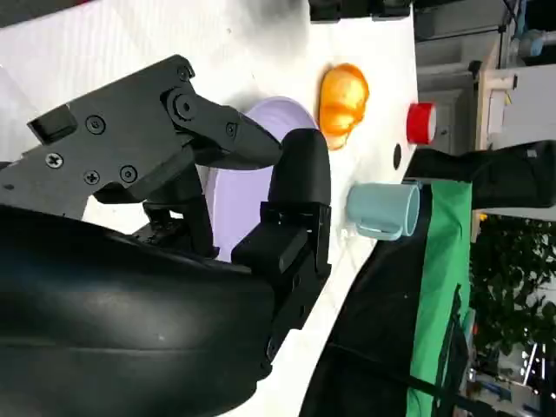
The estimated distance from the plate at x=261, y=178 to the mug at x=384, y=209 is 23.8 centimetres.
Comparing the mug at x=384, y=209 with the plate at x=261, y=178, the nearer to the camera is the plate.
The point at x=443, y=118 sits 208.9 centimetres from the camera.
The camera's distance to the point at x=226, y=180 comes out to 29.1 centimetres.
